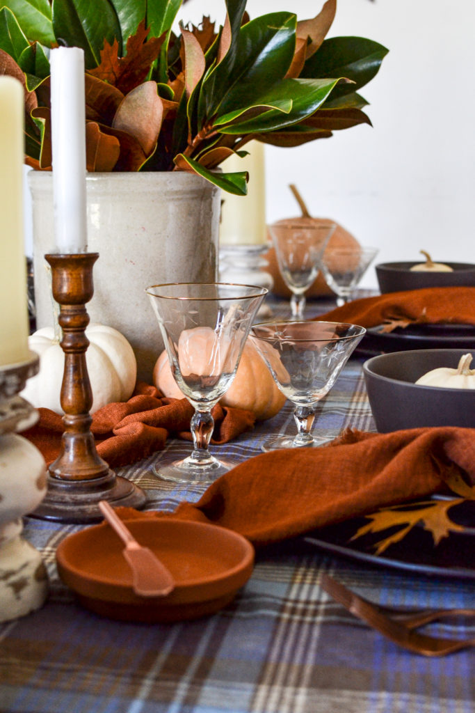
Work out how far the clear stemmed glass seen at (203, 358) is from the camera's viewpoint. 0.972 m
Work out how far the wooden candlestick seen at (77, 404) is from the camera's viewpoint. 0.892 m
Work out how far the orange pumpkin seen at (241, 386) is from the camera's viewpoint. 1.110 m
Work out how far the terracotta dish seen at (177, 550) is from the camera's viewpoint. 0.785 m
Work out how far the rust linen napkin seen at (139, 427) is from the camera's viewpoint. 1.022 m
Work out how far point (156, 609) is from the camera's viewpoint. 0.727 m
